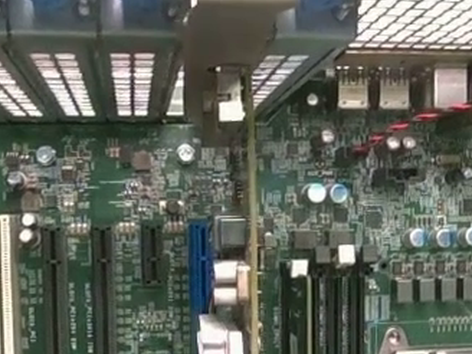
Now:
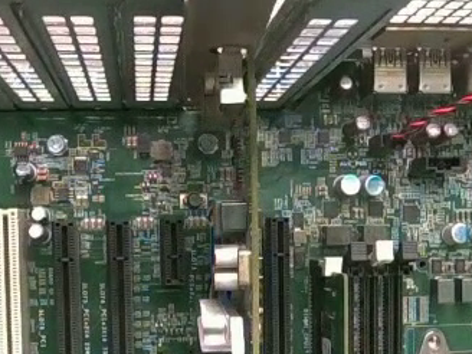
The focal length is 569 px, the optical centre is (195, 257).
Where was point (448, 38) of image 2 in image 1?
[404, 60]
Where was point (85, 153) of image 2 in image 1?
[72, 163]
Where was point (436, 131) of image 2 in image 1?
[396, 144]
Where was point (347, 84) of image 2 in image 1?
[313, 100]
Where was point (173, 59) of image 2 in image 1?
[149, 84]
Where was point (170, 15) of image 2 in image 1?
[142, 52]
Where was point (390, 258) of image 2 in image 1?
[352, 261]
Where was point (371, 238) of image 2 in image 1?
[336, 242]
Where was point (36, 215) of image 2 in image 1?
[26, 220]
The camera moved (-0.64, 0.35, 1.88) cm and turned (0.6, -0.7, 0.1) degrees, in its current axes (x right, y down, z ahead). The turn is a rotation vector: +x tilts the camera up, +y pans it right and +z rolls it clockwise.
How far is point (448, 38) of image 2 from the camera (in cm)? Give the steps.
In image 1: (404, 60)
Lens distortion: small
With the camera's turn undone = (404, 60) rotated by (-0.6, 0.7, -0.1) degrees = (411, 65)
Parallax in x = 411 - 448 = -37 px
Pixels from centre = 411 - 195 = 216 px
Depth = (focal length × move right - pixels from centre × move ahead) / parallax = (569 × (-0.64) - 216 × 1.88) / (-37) = (-364.16 - 406.08) / (-37) = -770.24 / (-37) = 20.8 cm
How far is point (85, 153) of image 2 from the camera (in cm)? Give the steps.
In image 1: (72, 163)
Lens distortion: small
With the camera's turn undone = (72, 163) rotated by (-0.6, 0.7, -0.1) degrees = (79, 170)
Parallax in y = 170 - 153 = 17 px
Pixels from centre = 170 - 257 = -87 px
Depth = (focal length × move down - pixels from centre × move ahead) / parallax = (569 × 0.35 - (-87) × 1.88) / 17 = (199.15 - (-163.56)) / 17 = 362.71 / 17 = 21.3 cm
